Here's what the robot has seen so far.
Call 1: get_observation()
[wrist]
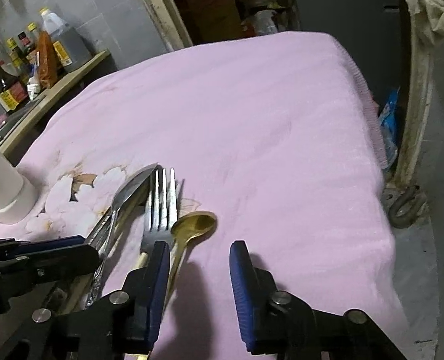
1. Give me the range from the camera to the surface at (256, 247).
around 5in
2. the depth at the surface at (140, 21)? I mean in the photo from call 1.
around 24in
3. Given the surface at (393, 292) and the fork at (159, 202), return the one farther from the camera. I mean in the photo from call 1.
the fork at (159, 202)
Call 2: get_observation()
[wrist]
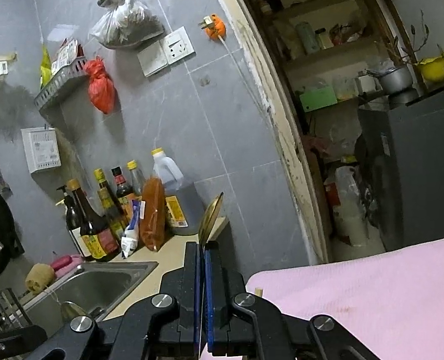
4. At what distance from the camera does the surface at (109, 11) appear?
around 23in
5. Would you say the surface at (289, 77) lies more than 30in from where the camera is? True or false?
true
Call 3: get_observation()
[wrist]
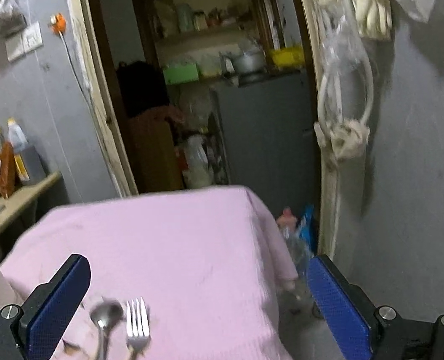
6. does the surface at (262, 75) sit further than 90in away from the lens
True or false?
false
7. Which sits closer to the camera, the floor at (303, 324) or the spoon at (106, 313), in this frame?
the spoon
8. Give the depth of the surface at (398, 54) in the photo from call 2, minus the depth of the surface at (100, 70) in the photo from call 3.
23in
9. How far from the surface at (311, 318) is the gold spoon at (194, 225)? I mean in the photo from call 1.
around 4in
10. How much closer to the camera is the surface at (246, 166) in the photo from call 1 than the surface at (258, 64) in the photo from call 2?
17in
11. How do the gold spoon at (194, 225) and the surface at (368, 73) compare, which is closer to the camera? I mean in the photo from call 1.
the gold spoon at (194, 225)
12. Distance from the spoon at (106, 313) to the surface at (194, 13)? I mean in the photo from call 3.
around 80in
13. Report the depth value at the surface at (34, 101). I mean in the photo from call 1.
around 25in
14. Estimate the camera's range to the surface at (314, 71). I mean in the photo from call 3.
around 29in
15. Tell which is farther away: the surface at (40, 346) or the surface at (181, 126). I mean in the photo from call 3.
the surface at (181, 126)
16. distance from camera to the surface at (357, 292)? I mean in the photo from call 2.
around 11in
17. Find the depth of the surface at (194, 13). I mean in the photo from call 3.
around 67in
